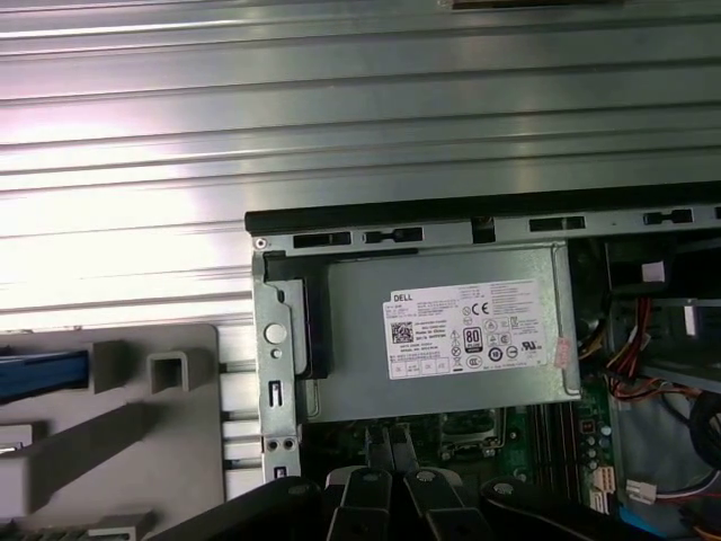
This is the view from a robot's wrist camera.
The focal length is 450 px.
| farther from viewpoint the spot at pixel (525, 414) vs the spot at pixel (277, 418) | the spot at pixel (525, 414) |
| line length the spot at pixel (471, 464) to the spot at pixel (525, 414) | 6 cm |
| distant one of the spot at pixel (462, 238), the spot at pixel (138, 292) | the spot at pixel (138, 292) |
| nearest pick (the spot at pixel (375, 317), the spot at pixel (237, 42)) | the spot at pixel (375, 317) |
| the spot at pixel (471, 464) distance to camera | 35 cm |
